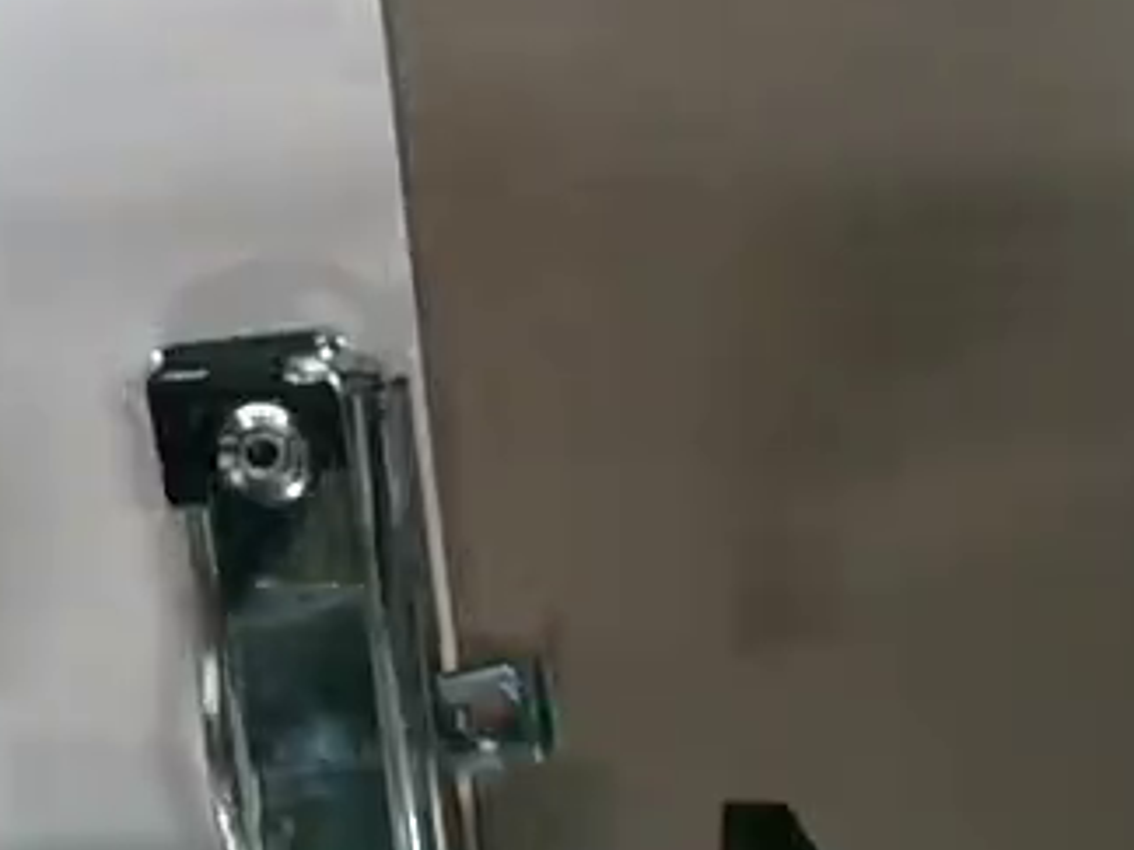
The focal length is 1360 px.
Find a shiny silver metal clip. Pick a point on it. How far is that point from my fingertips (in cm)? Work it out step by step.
Where the fingertips would meet: pixel (329, 823), depth ≈ 15.6 cm
Shiny silver metal clip: pixel (316, 715), depth ≈ 15.4 cm
Forward = object depth − fingertip depth = 15.4 − 15.6 = -0.2 cm
Right of the fingertips ≈ -0.1 cm
Down from the fingertips ≈ -1.3 cm
Total distance = √(forward² + right² + down²) = √((-0.2)² + (-0.1)² + (-1.3)²) = 1.3 cm
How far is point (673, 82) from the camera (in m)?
0.14
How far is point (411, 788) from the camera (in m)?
0.16
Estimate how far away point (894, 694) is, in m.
0.16
